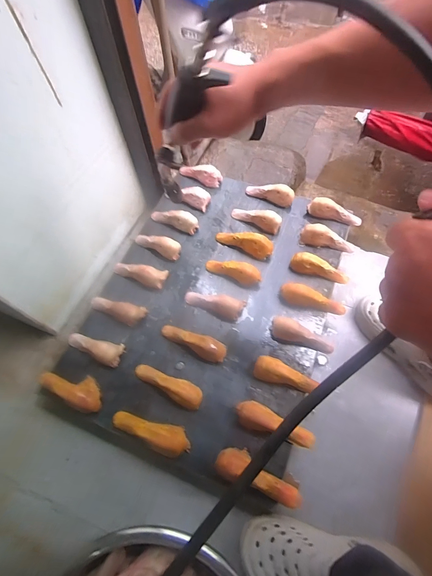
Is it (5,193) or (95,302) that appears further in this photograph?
(95,302)

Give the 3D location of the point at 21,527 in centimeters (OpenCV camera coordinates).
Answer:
(-36.5, 45.0, 55.0)

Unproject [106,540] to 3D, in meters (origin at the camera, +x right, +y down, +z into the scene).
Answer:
(-0.168, 0.390, 0.451)

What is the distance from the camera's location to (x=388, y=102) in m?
0.265

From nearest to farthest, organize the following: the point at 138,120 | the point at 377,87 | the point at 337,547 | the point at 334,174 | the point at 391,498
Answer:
the point at 377,87 → the point at 337,547 → the point at 391,498 → the point at 138,120 → the point at 334,174

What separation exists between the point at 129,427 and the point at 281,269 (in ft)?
1.544

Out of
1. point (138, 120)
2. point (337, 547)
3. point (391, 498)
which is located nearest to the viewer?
point (337, 547)

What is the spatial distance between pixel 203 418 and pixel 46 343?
1.459 feet

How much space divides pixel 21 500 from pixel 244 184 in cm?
88.2

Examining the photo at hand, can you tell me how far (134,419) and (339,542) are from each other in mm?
409

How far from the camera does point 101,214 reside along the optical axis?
2.401ft

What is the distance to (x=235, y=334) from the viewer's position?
0.640 metres

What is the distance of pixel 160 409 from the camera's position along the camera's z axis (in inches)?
22.46

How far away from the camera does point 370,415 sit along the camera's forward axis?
636 mm

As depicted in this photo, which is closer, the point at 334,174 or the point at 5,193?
the point at 5,193

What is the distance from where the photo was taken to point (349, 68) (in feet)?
0.838

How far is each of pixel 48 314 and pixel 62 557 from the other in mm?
460

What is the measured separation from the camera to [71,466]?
610 millimetres

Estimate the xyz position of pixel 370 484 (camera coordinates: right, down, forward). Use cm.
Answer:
(29.7, 37.9, 56.4)

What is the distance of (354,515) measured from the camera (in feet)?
1.725

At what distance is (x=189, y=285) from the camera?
70.0 centimetres

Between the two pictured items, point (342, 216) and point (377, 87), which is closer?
point (377, 87)

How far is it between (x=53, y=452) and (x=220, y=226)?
2.107ft
